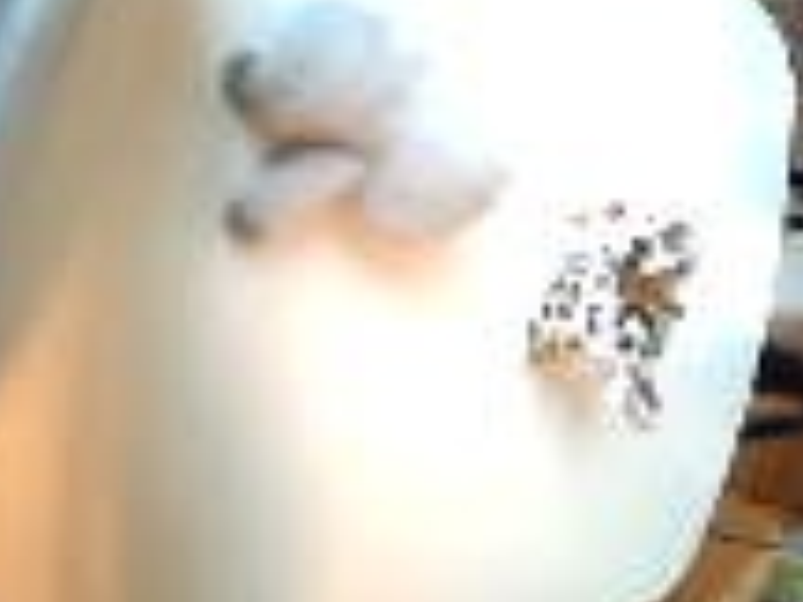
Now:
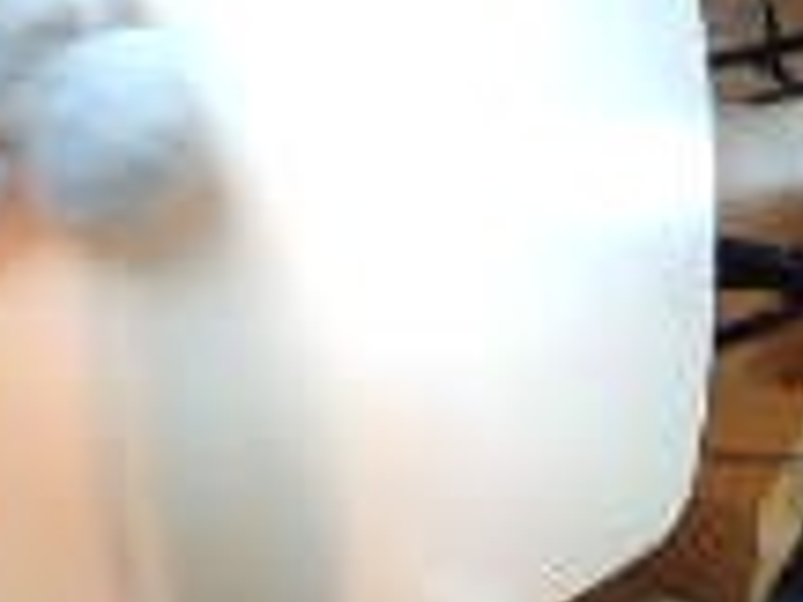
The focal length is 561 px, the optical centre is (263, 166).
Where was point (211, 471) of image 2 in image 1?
[396, 463]
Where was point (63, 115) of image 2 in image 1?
[426, 137]
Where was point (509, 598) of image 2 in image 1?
out of view
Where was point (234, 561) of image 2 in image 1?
[386, 545]
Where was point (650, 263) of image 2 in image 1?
[715, 351]
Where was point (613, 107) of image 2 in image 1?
[717, 212]
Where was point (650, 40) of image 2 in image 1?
[751, 159]
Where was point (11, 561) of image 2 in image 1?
[216, 525]
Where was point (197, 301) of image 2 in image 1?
[424, 313]
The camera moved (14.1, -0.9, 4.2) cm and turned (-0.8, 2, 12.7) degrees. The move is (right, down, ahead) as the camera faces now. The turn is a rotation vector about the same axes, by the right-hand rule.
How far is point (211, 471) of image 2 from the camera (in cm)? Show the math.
Same point in image 1: (396, 463)
Lens distortion: too large to triangulate
Depth ≈ 28.9 cm
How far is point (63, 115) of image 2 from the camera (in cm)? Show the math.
Same point in image 1: (426, 137)
Lens distortion: small
Without the rotation = (426, 137) rotated by (0.8, -2, -12.7) degrees = (394, 97)
Parallax in x = 394 - 63 = 331 px
Pixels from centre = 394 - 263 = 131 px
Depth = (focal length · move right - pixels from centre · move ahead) / parallax = (561 · 14.1 - 131 · 4.2) / 331 = (7910.1 - 550.2) / 331 = 7359.9 / 331 = 22.2 cm
